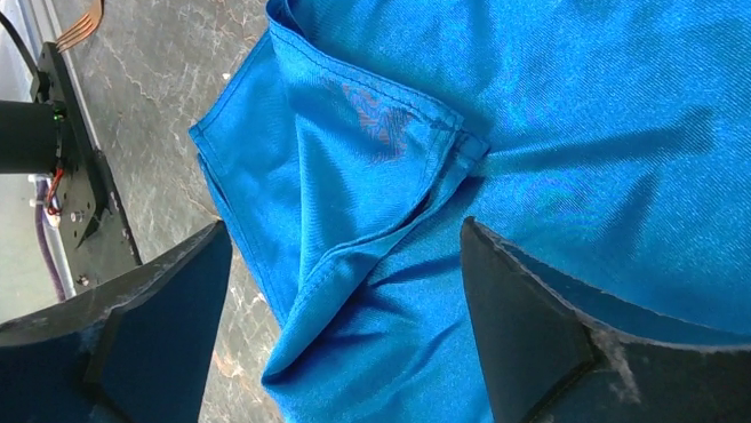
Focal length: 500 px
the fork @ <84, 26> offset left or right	224 mm left.
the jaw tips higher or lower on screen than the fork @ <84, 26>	Lower.
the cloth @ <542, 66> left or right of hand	Right.
